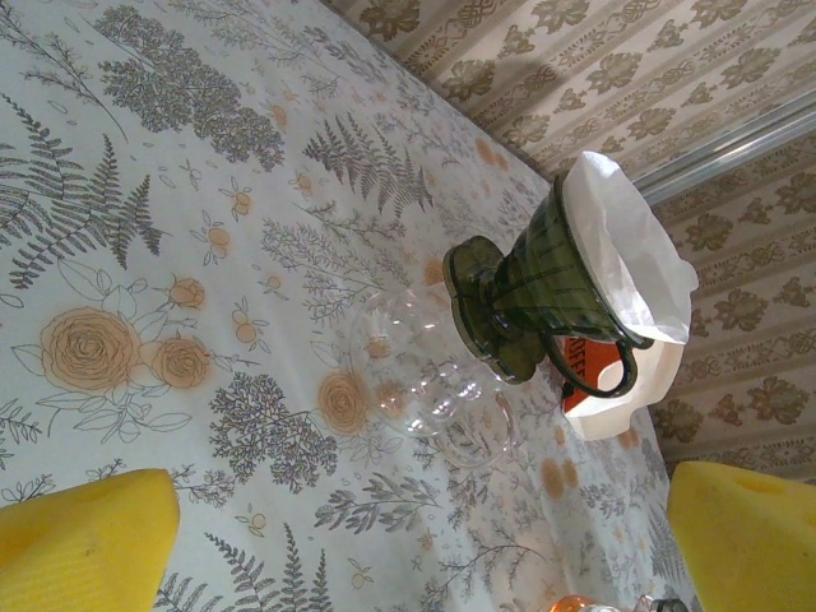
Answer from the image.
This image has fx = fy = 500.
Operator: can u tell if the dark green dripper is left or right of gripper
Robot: To reach the dark green dripper, the hand has to go right.
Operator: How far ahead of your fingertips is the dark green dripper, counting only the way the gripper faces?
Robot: To be level with the dark green dripper, the gripper must still advance 17.4 cm.
